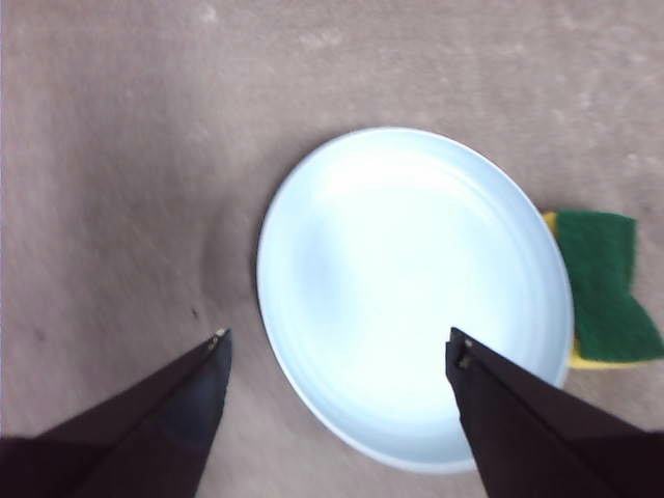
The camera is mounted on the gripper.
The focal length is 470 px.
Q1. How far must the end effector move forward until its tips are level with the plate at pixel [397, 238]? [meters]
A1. 0.18 m more.

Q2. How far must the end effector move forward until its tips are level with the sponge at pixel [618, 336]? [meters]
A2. 0.16 m more.

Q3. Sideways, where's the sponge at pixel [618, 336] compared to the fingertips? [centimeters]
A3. 18 cm to the right, more or less.

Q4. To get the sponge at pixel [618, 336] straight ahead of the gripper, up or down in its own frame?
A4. You'd move down.

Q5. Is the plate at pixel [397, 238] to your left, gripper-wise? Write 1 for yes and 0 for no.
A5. 0

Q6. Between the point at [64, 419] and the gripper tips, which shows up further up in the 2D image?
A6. In the 2D image, the gripper tips appear further up.

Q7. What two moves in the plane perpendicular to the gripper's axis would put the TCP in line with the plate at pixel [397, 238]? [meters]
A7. It's 0.04 m to the right and 0.03 m down in the gripper's frame.

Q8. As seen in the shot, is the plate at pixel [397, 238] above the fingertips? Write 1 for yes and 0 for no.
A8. 1.

